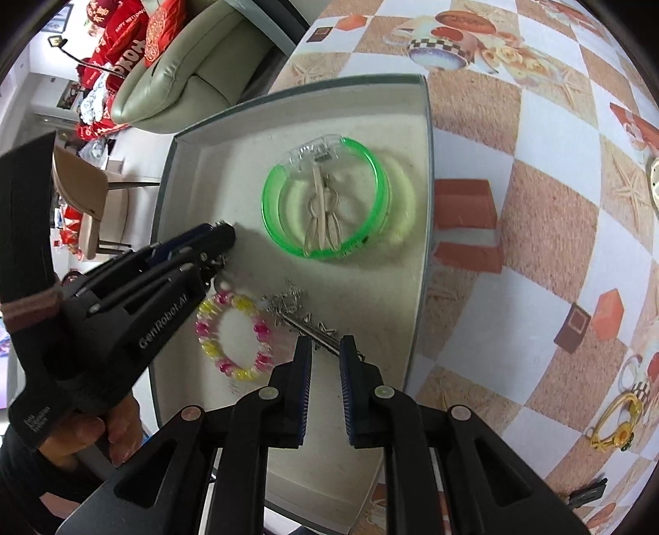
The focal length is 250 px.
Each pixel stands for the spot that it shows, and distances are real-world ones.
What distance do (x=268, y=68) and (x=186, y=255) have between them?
1266 millimetres

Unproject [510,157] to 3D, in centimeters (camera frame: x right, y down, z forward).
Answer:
(10.8, -7.1, 10.3)

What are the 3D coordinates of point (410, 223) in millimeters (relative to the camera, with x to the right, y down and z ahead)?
(47, -31, 129)

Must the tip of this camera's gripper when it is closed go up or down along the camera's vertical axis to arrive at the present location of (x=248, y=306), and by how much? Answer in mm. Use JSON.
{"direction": "up", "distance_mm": 19}

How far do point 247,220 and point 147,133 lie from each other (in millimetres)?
2236

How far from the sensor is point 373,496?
13.7 centimetres

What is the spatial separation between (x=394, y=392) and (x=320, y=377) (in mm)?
81

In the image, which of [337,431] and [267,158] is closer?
[337,431]

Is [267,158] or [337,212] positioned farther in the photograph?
[267,158]

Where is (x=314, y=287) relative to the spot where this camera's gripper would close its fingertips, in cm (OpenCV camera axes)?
(-0.7, -3.2, 2.2)

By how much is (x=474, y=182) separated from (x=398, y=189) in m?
0.045

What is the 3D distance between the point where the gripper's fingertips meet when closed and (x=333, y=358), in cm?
2.0

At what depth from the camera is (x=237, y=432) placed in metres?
0.058

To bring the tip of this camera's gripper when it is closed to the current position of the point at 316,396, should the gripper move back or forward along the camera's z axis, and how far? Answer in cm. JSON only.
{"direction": "forward", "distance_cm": 2.2}

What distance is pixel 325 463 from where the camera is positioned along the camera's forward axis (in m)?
0.150

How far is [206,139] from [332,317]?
0.620ft

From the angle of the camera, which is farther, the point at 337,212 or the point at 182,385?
the point at 182,385

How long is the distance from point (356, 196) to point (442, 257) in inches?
2.35

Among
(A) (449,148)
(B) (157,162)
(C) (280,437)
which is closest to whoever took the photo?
(C) (280,437)

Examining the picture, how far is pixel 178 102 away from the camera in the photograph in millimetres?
618

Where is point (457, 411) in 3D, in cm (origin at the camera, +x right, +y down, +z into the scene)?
(4.3, 4.2, 6.5)

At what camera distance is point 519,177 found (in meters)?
0.102

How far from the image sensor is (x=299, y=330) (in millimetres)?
151

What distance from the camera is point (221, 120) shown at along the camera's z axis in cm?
15.7

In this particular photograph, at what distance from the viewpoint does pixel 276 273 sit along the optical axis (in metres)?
0.163

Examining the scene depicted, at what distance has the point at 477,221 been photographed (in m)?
0.115

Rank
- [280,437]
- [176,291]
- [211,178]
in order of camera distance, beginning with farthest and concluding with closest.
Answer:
1. [211,178]
2. [176,291]
3. [280,437]
